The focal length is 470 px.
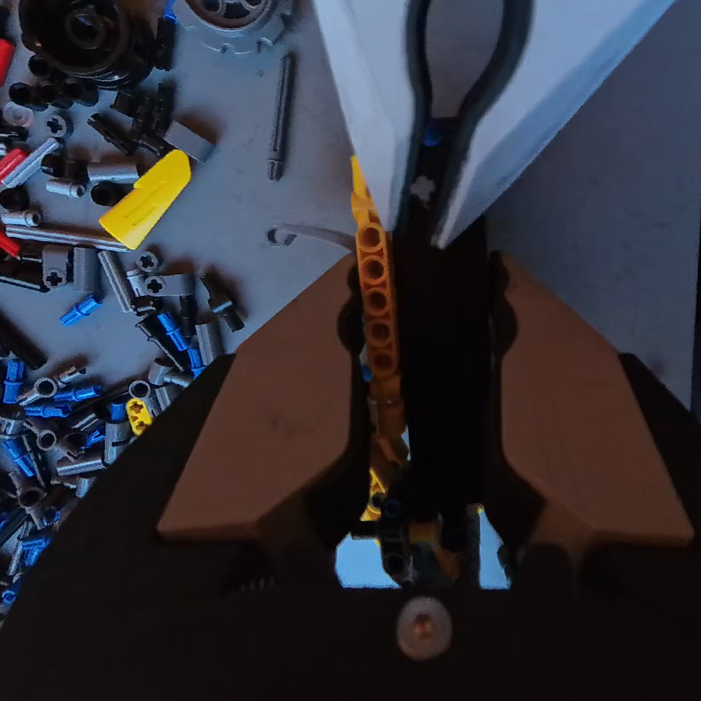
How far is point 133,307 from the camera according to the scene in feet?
0.61

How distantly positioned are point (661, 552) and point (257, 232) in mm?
163

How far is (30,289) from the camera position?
0.19 metres

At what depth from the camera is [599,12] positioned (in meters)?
0.06

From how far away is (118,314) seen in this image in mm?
194

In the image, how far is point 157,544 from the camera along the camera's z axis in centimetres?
7.0

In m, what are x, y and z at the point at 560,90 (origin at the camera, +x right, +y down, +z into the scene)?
(0.033, -0.041, 0.064)

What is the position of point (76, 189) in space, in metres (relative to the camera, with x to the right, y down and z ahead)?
(-0.092, -0.058, 0.177)

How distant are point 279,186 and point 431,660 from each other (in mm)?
162

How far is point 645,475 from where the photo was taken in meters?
0.07

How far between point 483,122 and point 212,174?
0.13m

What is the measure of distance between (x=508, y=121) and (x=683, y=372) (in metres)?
0.18

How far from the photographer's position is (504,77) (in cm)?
6.6

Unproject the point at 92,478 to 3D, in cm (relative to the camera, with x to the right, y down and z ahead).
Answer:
(-9.4, 4.5, 20.5)

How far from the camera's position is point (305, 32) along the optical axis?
16.2 cm

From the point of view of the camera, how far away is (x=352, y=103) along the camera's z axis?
0.249ft
